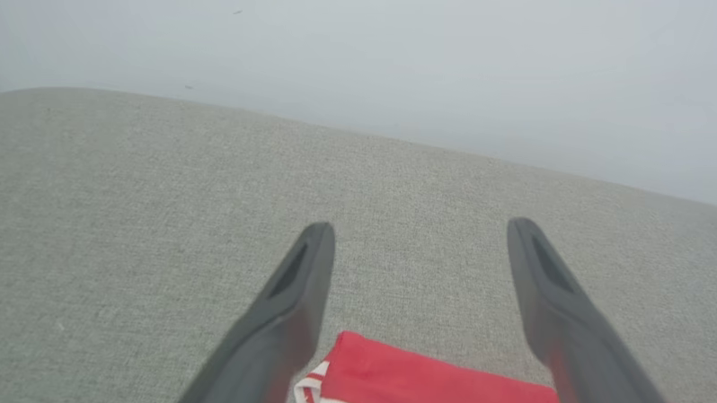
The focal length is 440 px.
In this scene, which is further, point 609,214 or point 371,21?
point 371,21

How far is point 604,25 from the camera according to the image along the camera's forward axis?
50.0 cm

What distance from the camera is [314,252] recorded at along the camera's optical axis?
9.4 centimetres

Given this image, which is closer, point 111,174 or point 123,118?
point 111,174

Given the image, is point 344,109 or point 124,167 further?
point 344,109

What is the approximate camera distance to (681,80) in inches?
20.68

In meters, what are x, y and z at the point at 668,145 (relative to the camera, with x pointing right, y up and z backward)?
(0.456, 0.084, -0.584)

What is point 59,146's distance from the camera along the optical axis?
14.44 inches

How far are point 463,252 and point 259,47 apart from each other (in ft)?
1.32

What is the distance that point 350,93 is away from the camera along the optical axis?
59.7 cm

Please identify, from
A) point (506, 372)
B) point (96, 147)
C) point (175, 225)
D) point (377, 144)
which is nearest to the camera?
point (506, 372)

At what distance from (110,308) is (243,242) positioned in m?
0.08

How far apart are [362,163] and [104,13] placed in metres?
0.40

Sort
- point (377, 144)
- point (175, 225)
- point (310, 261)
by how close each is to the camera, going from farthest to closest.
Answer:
point (377, 144)
point (175, 225)
point (310, 261)

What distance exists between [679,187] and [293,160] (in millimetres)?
606

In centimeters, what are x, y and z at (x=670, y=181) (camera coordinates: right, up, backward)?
(48.8, 3.2, -61.8)

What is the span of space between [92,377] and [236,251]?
0.320 ft

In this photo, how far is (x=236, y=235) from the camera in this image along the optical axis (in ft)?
0.99

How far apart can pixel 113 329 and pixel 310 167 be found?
0.19 m

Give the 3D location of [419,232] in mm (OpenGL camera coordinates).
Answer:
(45, -23, -326)

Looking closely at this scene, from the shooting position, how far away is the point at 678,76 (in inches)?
20.59

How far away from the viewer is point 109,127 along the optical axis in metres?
0.40

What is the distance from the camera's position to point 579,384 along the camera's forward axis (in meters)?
0.06
